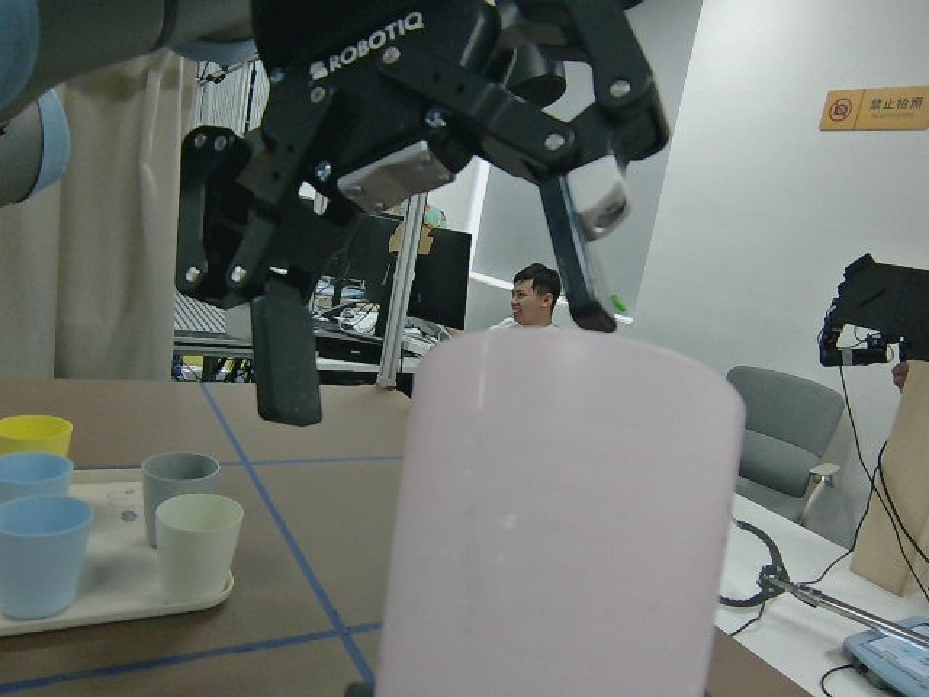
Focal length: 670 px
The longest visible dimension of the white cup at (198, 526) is ten centimetres.
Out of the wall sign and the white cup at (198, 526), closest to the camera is the white cup.
